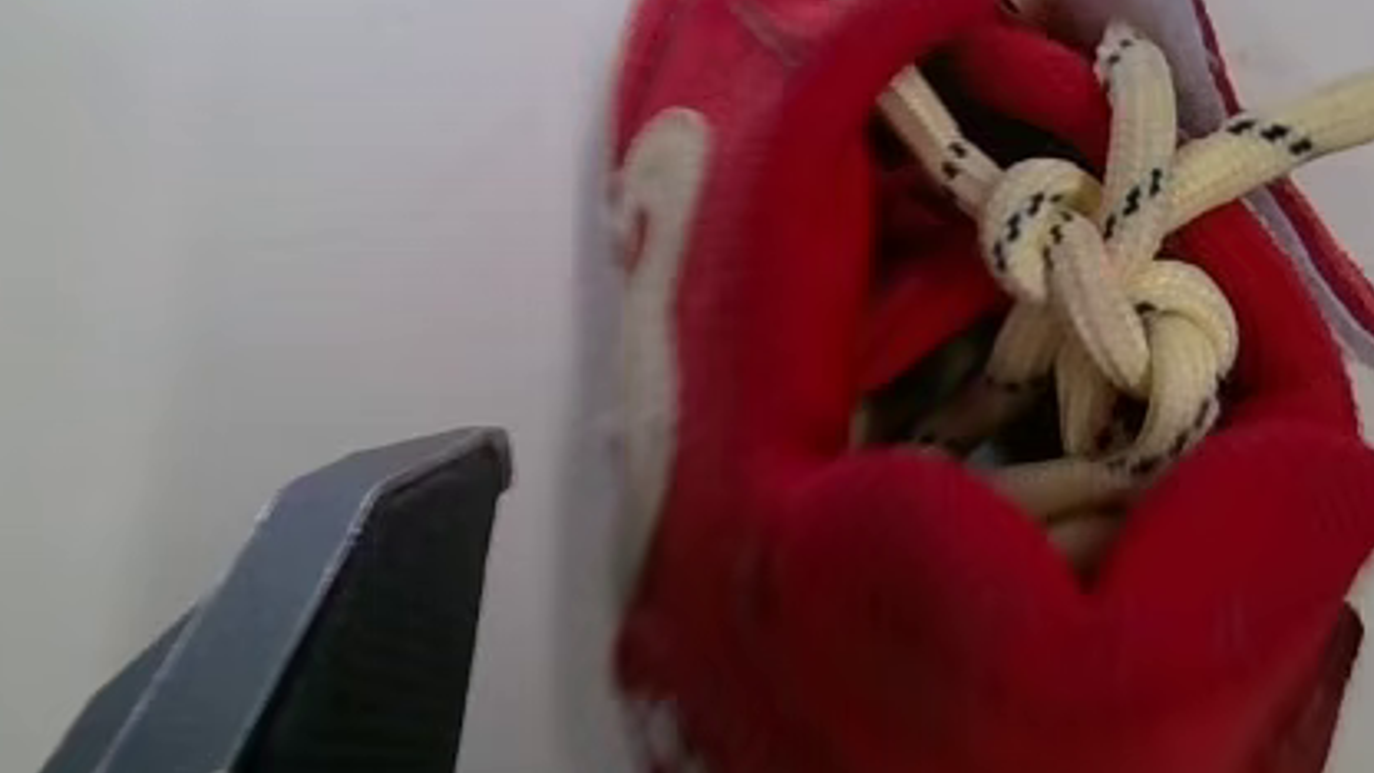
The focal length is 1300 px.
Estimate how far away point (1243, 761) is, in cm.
8.2
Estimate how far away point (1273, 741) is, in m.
0.08
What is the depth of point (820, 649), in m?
0.08
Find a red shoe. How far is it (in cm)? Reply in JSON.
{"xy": [985, 701], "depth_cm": 7.2}
